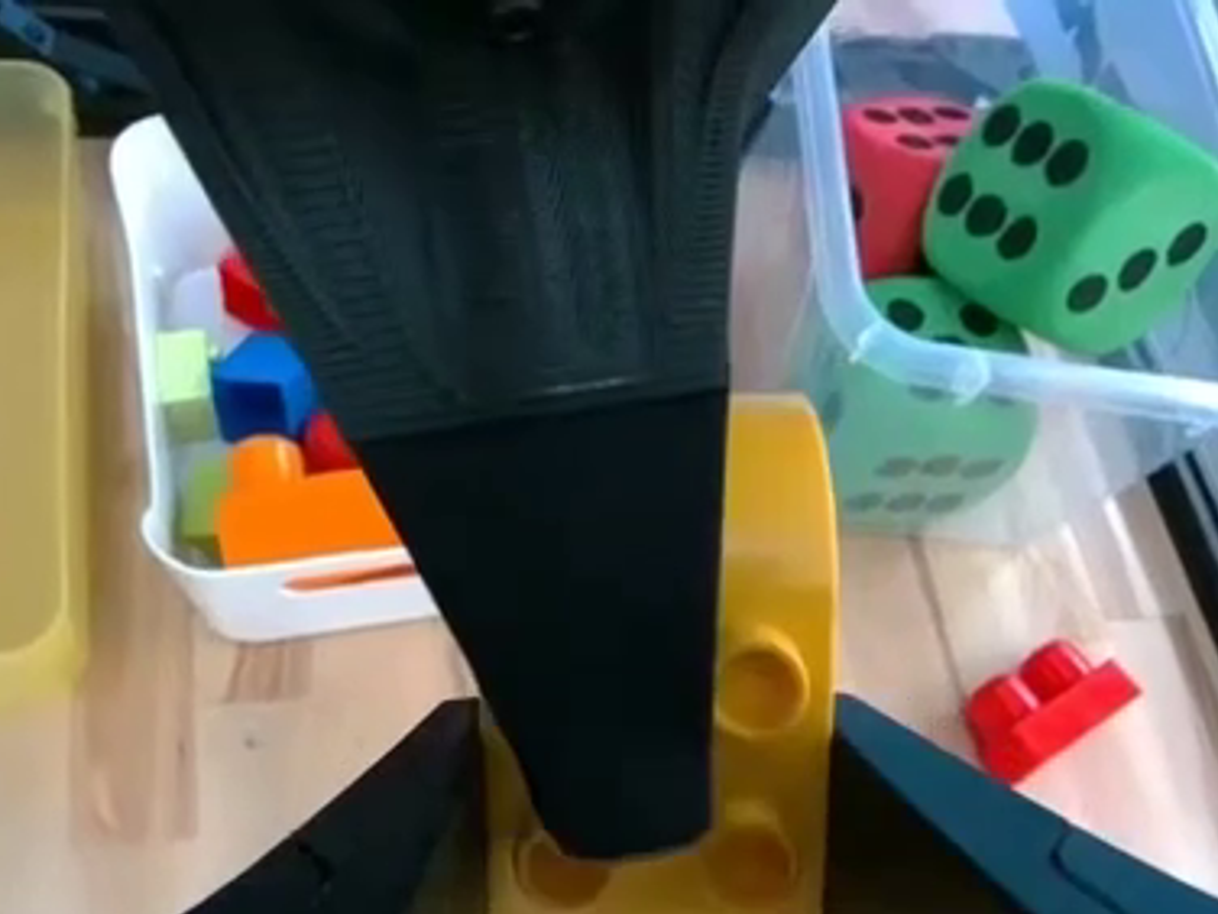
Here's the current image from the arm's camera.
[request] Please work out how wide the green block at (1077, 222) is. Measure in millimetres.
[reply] Somewhere near 104 millimetres.
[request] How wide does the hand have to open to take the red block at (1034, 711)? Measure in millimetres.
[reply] Somewhere near 38 millimetres.
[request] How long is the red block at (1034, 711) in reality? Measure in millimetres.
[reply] close to 64 millimetres
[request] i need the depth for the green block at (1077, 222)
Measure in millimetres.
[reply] Its depth is about 374 millimetres.
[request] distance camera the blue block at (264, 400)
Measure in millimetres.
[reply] 396 millimetres from the camera.
